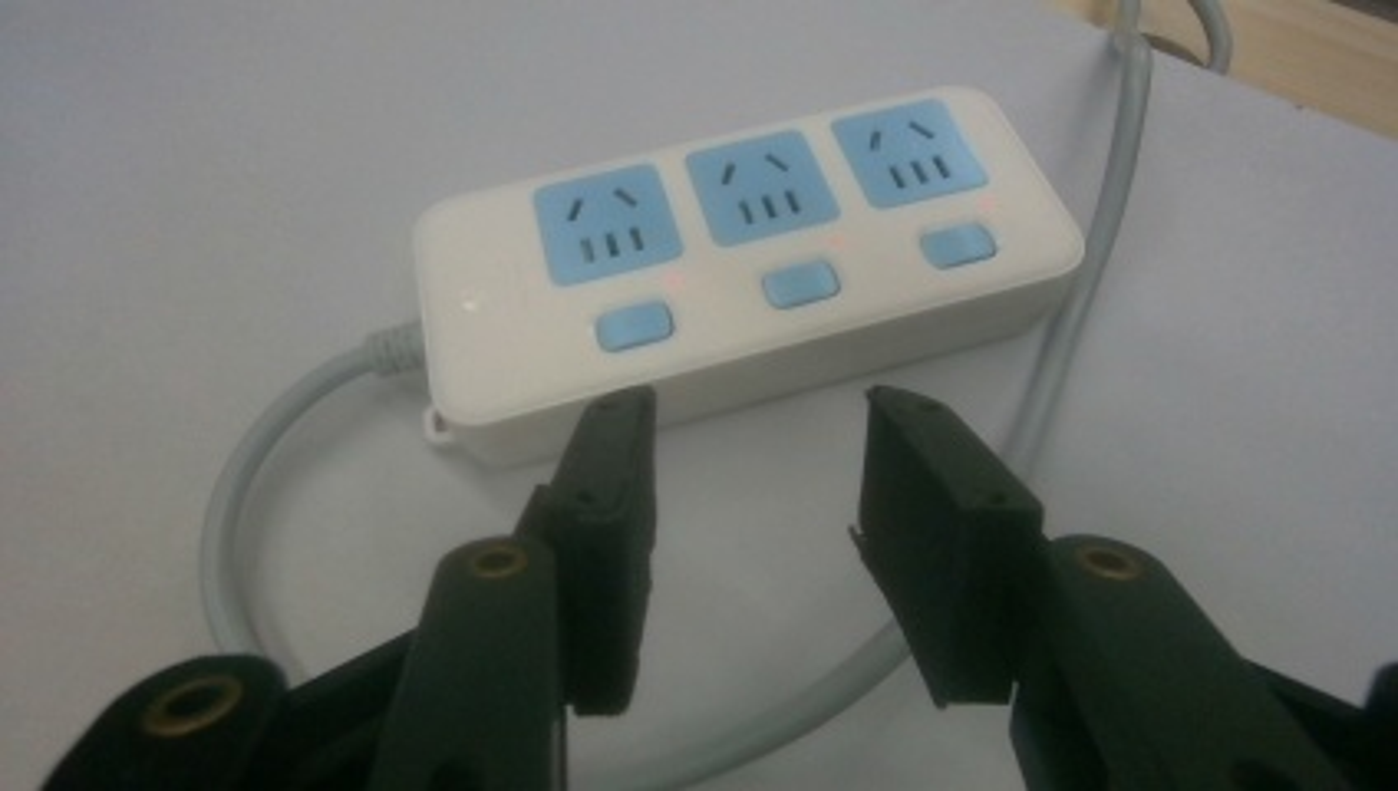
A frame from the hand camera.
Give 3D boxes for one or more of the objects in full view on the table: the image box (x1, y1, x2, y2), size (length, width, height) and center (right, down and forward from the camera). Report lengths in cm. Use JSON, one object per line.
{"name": "white power strip", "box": [415, 89, 1081, 465], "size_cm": [16.3, 7.0, 3.1], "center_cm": [1.1, -3.2, 19.5]}

